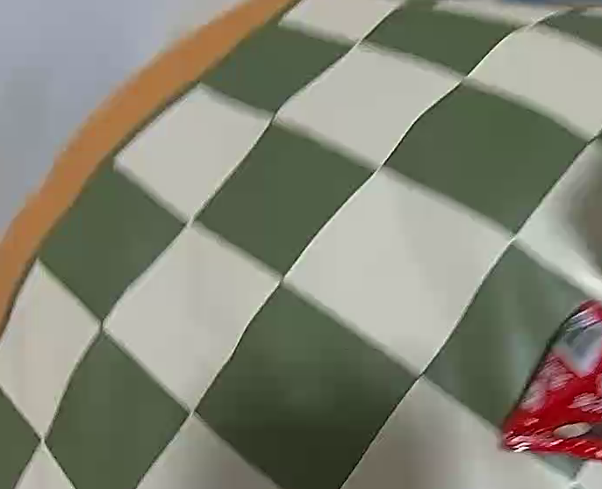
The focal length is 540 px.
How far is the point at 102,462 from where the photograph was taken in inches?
9.95

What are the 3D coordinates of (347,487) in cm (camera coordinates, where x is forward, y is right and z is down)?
(20.8, 1.7, 10.1)

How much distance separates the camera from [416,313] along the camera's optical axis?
230 millimetres

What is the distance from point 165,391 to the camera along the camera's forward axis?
0.259 meters

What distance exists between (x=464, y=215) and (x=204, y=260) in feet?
0.439

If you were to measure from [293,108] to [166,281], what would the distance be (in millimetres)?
120

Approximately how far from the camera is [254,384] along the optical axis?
24.5cm

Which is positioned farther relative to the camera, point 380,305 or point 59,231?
point 59,231

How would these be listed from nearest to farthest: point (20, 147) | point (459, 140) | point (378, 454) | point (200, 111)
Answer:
point (378, 454), point (459, 140), point (200, 111), point (20, 147)

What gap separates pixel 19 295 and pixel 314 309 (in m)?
0.200

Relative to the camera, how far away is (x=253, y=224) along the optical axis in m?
0.283

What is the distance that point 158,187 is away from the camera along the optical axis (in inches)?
12.42

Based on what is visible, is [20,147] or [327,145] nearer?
[327,145]

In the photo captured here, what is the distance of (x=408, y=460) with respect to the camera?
204mm

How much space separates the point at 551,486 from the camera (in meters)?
0.179

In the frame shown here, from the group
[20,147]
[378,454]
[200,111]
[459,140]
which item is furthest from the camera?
[20,147]

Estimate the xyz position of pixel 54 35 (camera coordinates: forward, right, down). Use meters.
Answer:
(0.760, -0.408, -0.354)

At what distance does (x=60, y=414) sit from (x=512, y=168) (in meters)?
0.268

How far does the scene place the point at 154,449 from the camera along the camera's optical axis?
9.74 inches

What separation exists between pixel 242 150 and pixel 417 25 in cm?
13.5

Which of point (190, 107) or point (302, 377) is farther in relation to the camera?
point (190, 107)

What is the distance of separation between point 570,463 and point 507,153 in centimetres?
15.0

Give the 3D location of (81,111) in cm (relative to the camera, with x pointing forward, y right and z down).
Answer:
(85.9, -38.3, -24.5)
